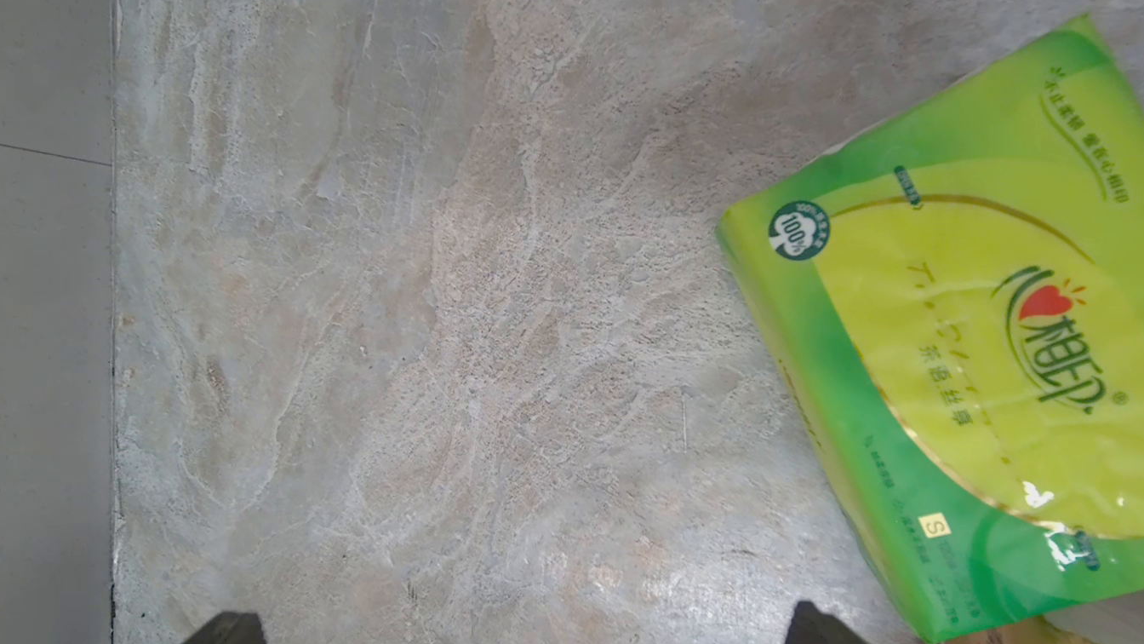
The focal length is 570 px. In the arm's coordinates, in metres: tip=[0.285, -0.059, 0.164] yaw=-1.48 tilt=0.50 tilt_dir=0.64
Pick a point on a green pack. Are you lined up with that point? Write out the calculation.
Green pack: pixel (1070, 445)
Spot straight below the gripper: (632, 417)
Error right in the picture ≈ 0.115 m
Error up in the picture ≈ 0.016 m (measured parallel to the ground, though from here the point appears below the landing spot)
Picture right, in the arm's axes = (cos(yaw), sin(yaw)) = (cos(-1.48), sin(-1.48)) = (0.091, -0.996)
Picture up, in the arm's axes = (-sin(yaw), cos(yaw)) = (0.996, 0.091)
Move = error right × picture right + error up × picture up = 0.115 × (0.091, -0.996) + 0.016 × (0.996, 0.091) = (0.026, -0.113) m
New position = tip + move = (0.285, -0.059) + (0.026, -0.113) = (0.311, -0.172) m
Distance to move = √(0.026² + (-0.113)²) = 0.116 m
Lined up (within 0.02 m)? 0.116 ≥ 0.02, so no
